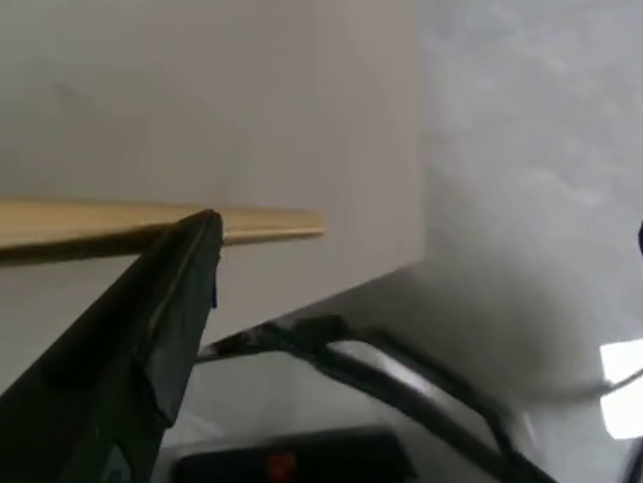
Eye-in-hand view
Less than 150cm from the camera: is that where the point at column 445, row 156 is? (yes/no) yes
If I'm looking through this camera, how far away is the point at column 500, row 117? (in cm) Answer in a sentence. Seen from the camera, the point at column 500, row 117 lies at a depth of 73.8cm.
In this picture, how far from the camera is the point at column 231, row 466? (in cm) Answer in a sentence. The distance from the camera to the point at column 231, row 466 is 60.7cm.
